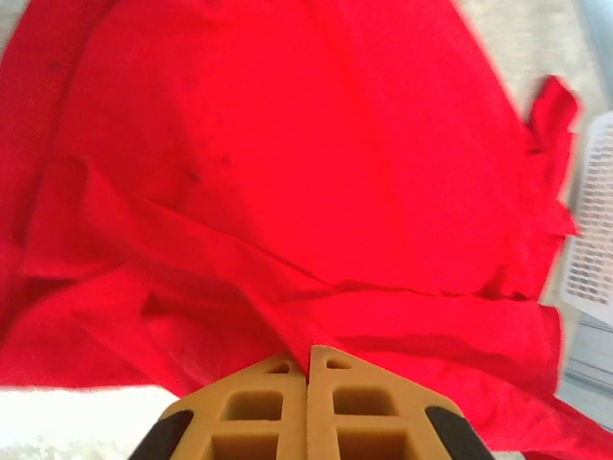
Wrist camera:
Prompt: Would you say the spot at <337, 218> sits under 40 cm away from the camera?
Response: Yep.

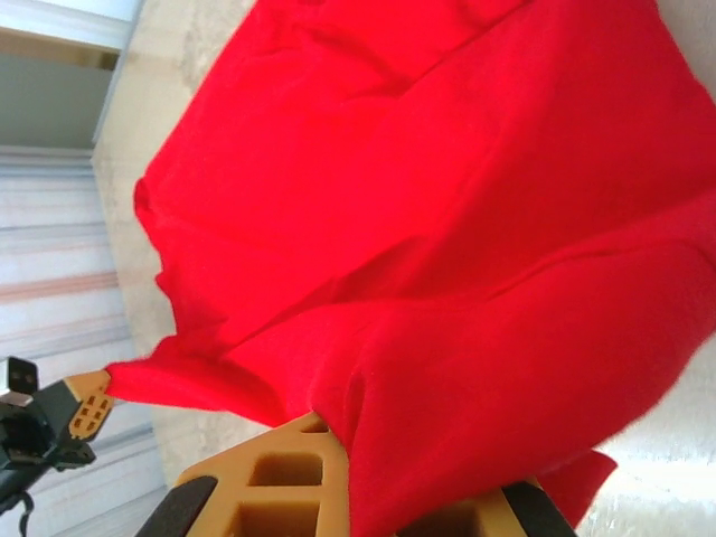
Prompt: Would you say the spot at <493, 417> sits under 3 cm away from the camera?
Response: Nope.

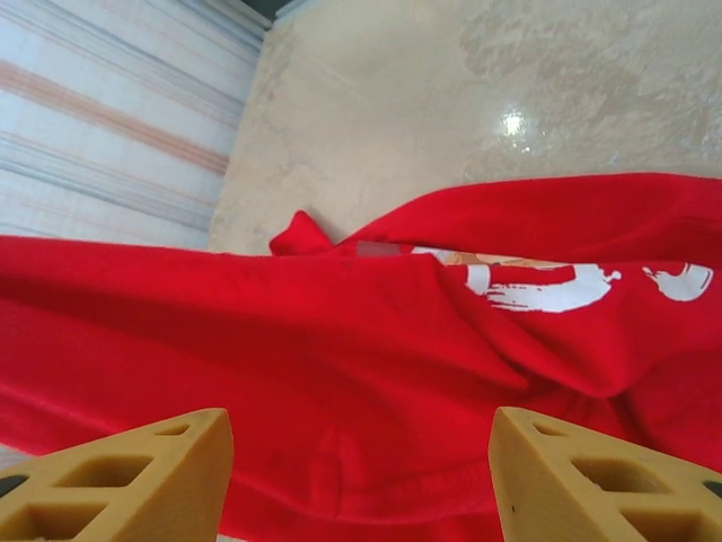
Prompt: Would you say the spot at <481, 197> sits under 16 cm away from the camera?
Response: Nope.

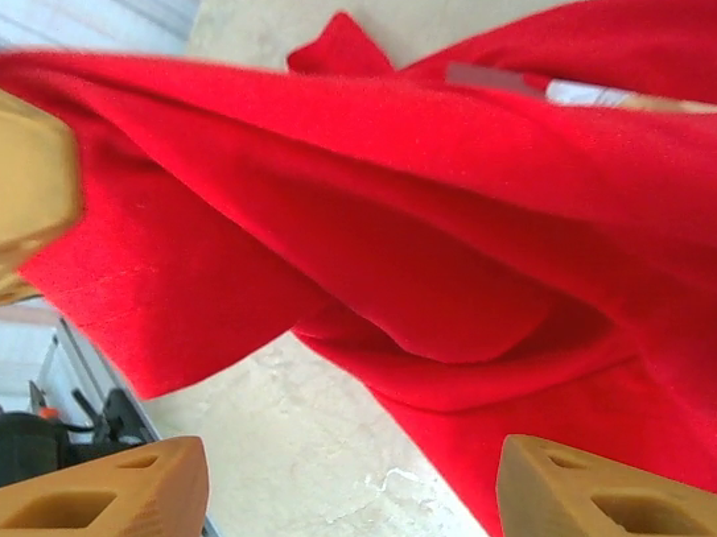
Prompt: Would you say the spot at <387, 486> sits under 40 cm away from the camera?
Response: Yep.

